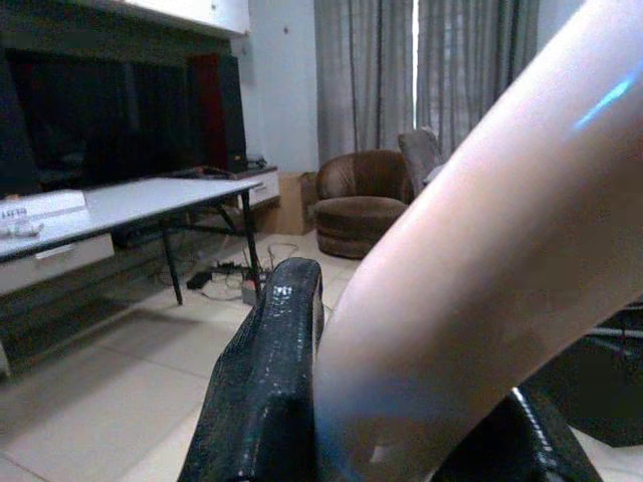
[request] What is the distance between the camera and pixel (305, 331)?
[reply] 6.6 centimeters.
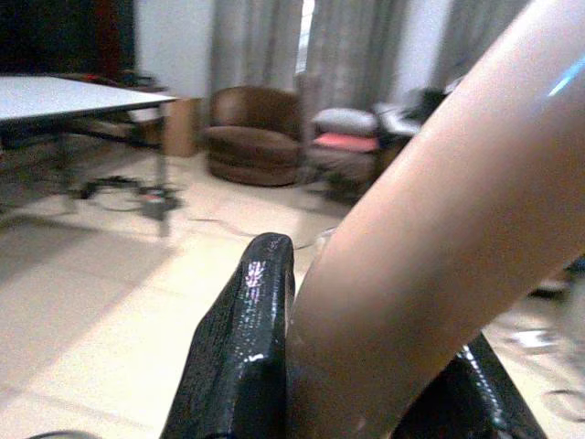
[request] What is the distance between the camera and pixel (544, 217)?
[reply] 6.3 centimeters.
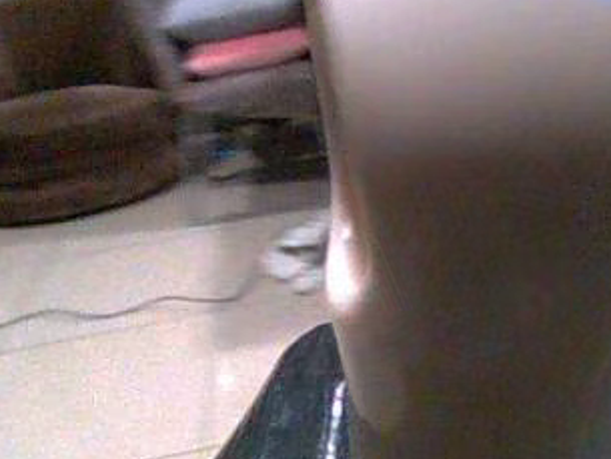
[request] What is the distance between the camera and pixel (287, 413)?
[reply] 6.5 centimeters.
